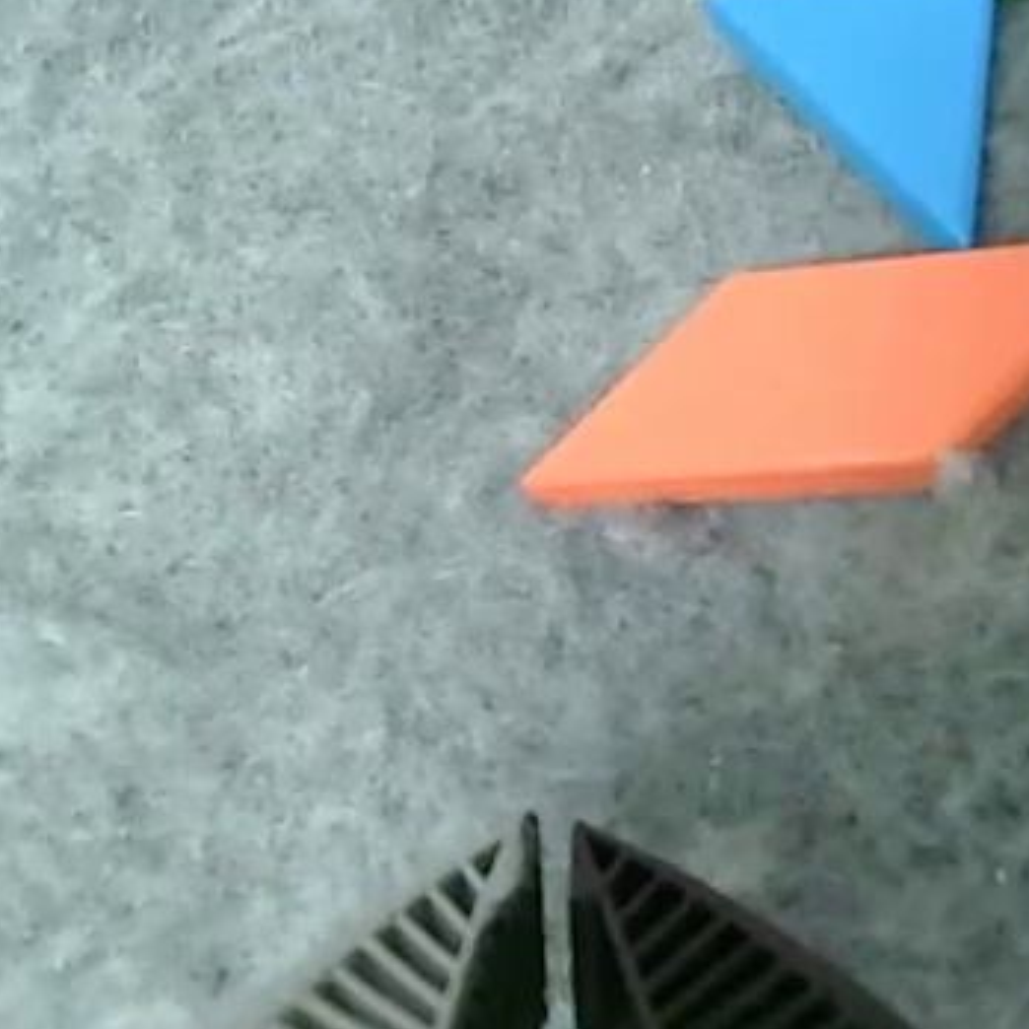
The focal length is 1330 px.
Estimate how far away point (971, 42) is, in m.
0.14
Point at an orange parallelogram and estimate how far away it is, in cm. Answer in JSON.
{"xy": [835, 377], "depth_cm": 13.4}
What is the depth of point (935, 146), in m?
0.14
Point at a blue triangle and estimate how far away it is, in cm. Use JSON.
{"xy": [879, 63], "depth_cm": 13.7}
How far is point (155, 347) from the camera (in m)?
0.16
